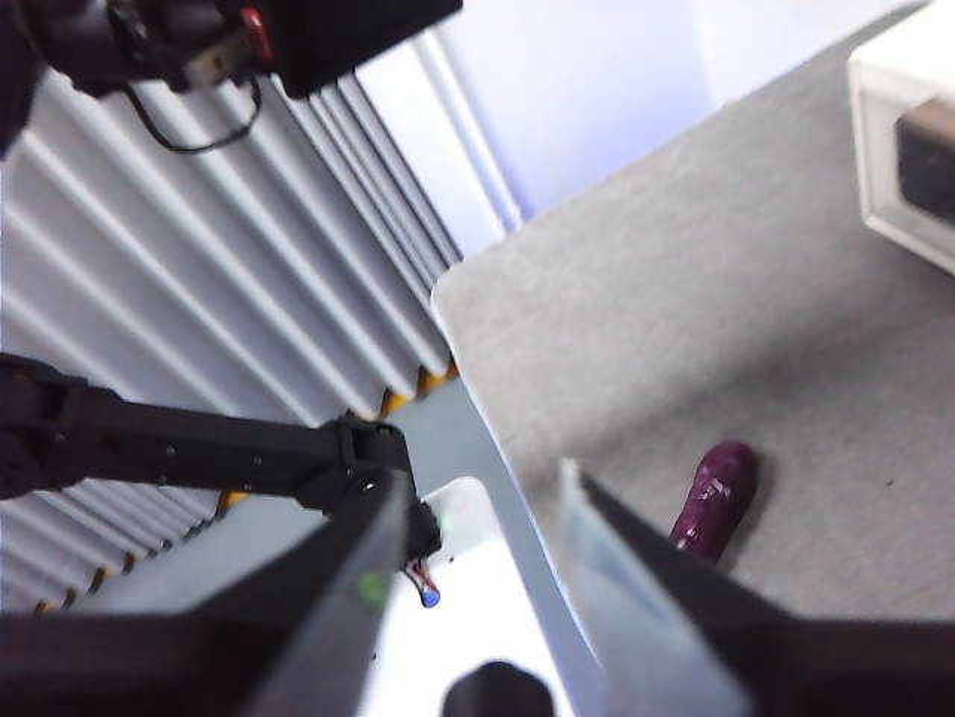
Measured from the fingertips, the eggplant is 42.2 centimeters away.
